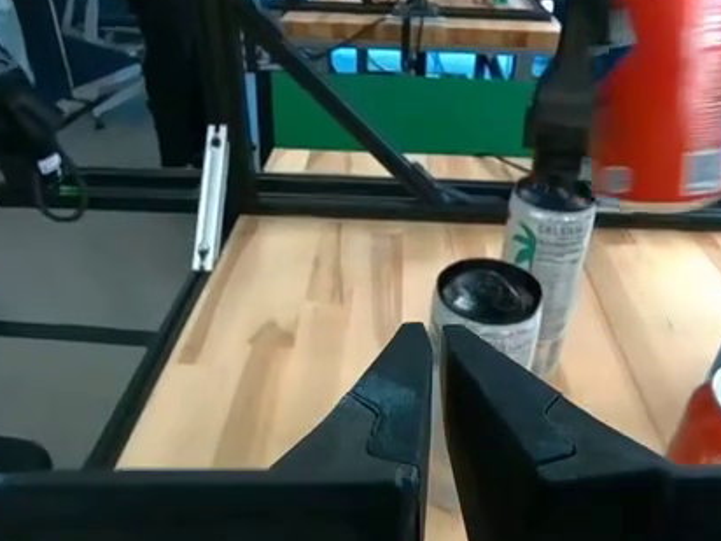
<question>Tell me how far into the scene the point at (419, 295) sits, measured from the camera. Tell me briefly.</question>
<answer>The point at (419, 295) appears at a camera distance of 54.2 cm.</answer>
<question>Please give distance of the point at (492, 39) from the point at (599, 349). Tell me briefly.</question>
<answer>As the crow flies, the point at (492, 39) to the point at (599, 349) is 123.1 cm.</answer>
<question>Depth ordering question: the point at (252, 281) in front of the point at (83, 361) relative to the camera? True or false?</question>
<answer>true</answer>
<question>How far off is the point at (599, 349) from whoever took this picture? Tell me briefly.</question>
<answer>The camera sees the point at (599, 349) at a depth of 47.5 cm.</answer>
